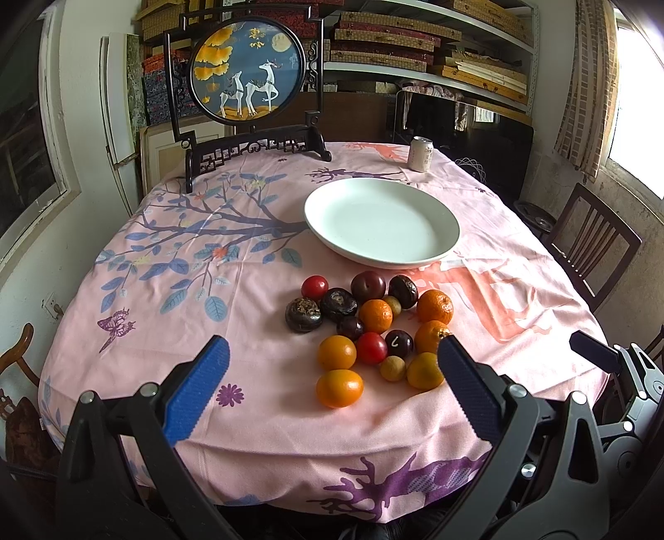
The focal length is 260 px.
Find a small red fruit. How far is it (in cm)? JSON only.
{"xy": [372, 347], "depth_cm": 23.1}
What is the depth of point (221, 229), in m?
0.41
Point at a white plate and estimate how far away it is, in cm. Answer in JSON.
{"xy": [381, 224], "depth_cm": 42.3}
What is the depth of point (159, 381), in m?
0.20
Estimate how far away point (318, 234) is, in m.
0.34
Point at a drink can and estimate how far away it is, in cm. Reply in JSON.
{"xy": [420, 152], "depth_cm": 60.8}
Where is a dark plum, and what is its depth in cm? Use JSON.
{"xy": [303, 314], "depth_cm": 26.1}
